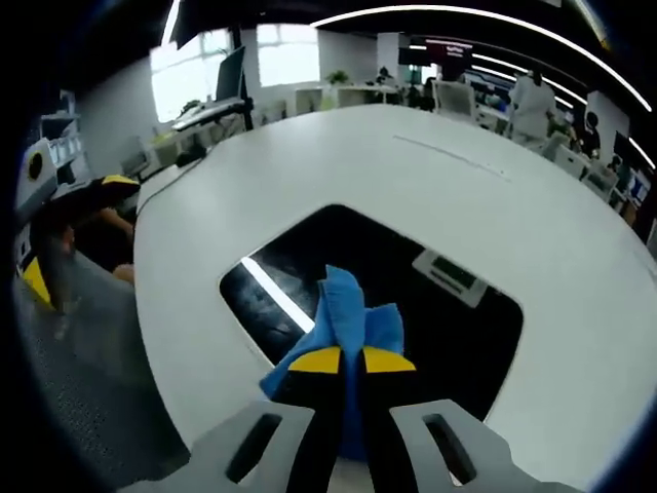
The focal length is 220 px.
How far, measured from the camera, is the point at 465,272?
0.545ft

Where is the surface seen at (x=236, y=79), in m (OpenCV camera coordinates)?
(-0.378, -0.631, 0.542)

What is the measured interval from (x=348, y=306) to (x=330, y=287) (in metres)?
0.017

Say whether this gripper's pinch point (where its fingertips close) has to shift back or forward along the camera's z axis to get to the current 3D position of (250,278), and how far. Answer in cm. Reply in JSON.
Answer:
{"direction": "forward", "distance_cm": 4.4}

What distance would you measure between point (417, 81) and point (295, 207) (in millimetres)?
4086

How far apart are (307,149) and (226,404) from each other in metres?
0.428

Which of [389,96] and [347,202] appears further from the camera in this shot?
[389,96]

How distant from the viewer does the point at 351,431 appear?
2.77 inches

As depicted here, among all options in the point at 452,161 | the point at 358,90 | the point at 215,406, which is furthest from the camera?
the point at 358,90

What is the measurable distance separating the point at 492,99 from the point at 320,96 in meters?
4.594

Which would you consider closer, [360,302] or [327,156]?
[360,302]

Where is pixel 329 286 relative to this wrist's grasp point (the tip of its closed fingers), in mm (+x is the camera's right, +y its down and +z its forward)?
(-18, -35, 4)

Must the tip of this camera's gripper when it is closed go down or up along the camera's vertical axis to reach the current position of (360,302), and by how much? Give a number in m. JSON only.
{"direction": "up", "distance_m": 0.026}

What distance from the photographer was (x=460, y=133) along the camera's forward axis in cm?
58.2

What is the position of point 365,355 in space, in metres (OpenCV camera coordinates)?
(0.012, 0.050, 0.095)

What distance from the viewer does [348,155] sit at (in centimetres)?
36.8

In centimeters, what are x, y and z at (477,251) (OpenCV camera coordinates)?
(14.2, -0.1, 19.2)

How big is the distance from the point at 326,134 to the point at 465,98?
1729mm

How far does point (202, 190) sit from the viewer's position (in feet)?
1.018

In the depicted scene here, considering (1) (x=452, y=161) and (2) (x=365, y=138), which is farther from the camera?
(2) (x=365, y=138)

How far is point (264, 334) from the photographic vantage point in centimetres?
13.7

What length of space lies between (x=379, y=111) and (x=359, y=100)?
11.441 feet

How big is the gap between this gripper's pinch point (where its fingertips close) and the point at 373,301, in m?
0.035

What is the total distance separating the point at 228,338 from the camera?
13.9 centimetres

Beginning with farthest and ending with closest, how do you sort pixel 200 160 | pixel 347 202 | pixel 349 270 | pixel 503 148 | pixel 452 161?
pixel 503 148 → pixel 200 160 → pixel 452 161 → pixel 347 202 → pixel 349 270

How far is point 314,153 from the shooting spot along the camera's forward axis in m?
0.381

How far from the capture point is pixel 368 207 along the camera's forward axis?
24.6cm
